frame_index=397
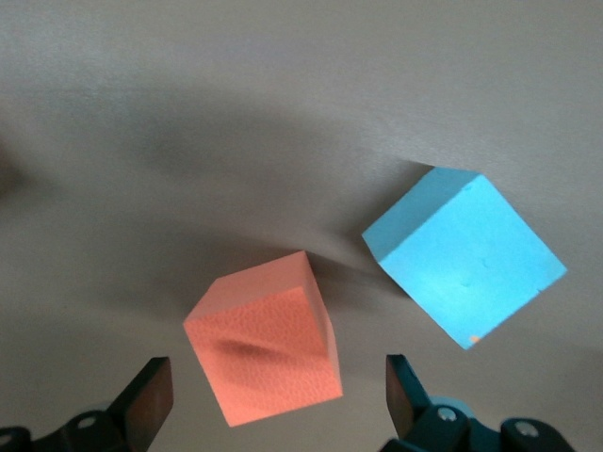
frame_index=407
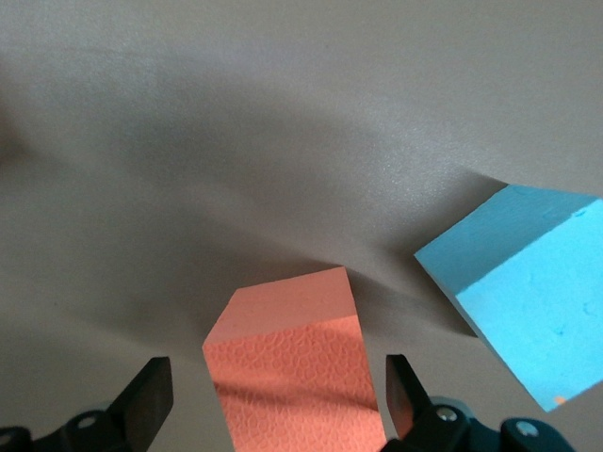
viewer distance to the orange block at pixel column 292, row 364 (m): 0.134
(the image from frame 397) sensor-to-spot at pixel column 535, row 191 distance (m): 0.211
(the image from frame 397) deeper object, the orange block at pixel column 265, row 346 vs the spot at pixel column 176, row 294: spot at pixel column 176, row 294
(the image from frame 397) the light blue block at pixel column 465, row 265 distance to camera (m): 0.162
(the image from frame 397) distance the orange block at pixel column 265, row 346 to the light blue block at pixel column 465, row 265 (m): 0.098
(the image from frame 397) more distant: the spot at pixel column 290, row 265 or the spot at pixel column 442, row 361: spot at pixel column 442, row 361
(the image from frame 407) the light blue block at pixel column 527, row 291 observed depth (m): 0.129
